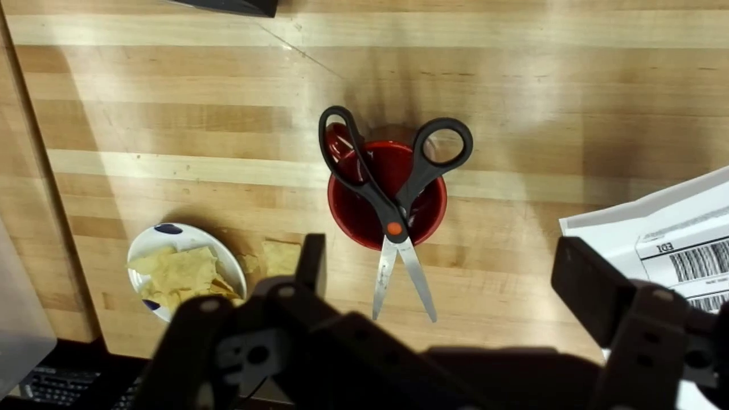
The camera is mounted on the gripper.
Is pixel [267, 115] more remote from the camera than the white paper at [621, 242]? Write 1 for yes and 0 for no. 1
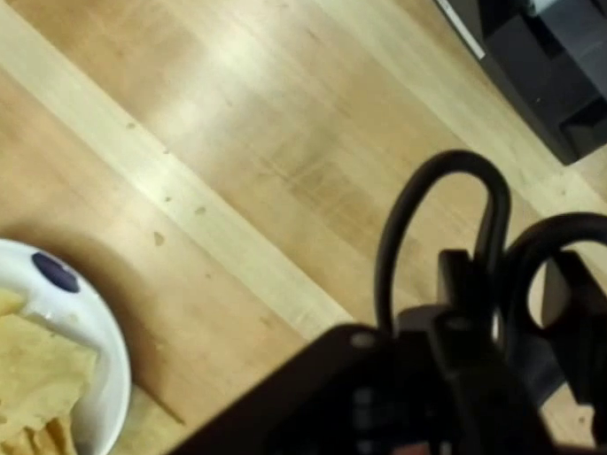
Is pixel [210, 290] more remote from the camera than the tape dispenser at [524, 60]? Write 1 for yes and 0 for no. 1
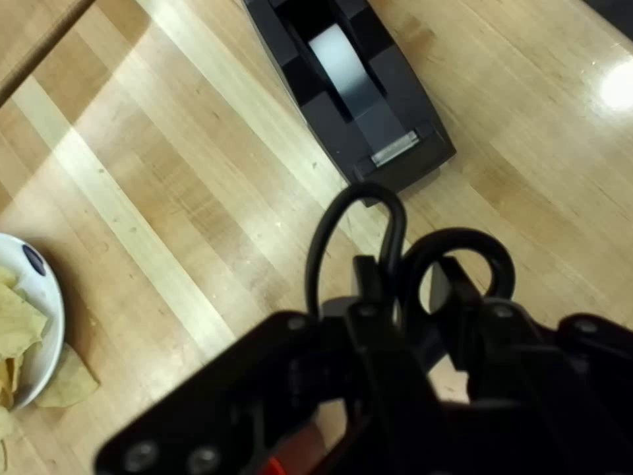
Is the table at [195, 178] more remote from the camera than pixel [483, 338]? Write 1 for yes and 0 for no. 1
